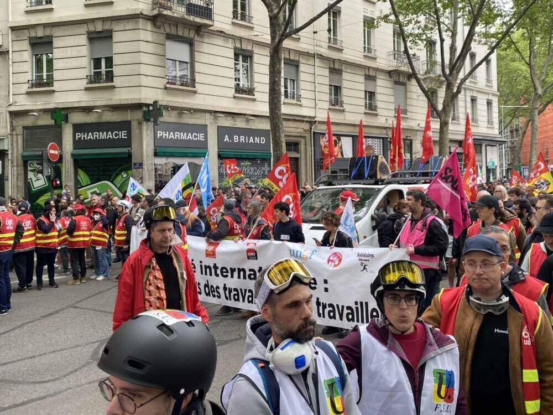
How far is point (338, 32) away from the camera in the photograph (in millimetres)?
28186

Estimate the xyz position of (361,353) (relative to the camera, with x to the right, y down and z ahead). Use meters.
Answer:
(0.41, 0.70, 2.50)

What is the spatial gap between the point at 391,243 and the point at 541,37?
2735 cm

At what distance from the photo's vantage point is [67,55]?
21.1 m

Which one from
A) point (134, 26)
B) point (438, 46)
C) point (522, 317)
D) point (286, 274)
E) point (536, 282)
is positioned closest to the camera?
point (286, 274)

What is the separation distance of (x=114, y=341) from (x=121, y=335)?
0.12 feet

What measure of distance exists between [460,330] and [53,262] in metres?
10.3

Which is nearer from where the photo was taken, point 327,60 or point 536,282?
point 536,282

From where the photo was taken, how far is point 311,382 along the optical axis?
6.76ft

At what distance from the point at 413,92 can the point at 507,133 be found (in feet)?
141

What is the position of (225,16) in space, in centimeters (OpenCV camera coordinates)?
(-224, -846, 2305)

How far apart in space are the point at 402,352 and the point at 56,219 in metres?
11.2

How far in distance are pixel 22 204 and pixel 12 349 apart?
5287 millimetres

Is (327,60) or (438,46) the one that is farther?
(438,46)

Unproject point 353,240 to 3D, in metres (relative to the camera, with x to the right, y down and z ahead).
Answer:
(1.23, 0.52, 8.29)

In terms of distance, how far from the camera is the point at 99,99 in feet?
68.4

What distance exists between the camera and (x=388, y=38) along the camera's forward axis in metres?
31.2

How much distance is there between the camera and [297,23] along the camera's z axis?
2563cm

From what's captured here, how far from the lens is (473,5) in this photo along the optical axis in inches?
818

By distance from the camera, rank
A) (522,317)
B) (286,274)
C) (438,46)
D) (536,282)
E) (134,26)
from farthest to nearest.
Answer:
(438,46)
(134,26)
(536,282)
(522,317)
(286,274)

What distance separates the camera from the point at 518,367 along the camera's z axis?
8.81 ft

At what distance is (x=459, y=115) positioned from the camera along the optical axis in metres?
38.3

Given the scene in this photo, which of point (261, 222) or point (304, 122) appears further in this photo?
point (304, 122)
